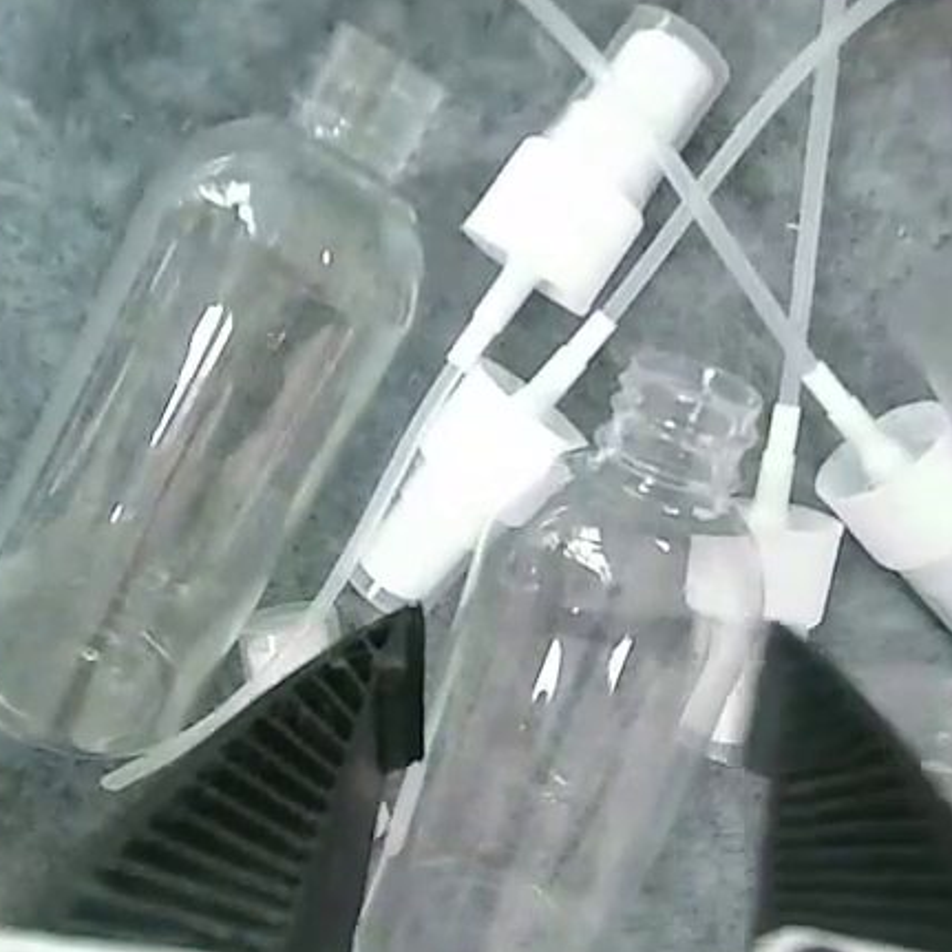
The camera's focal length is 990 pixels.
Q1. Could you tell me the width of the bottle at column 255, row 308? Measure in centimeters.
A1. 4.6 centimeters

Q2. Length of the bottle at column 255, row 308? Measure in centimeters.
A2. 12.3 centimeters

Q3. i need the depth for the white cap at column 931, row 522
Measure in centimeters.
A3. 15.3 centimeters

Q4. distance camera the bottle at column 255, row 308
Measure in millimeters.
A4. 165 millimeters

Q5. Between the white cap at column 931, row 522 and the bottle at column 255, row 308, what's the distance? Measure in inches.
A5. 4.5 inches

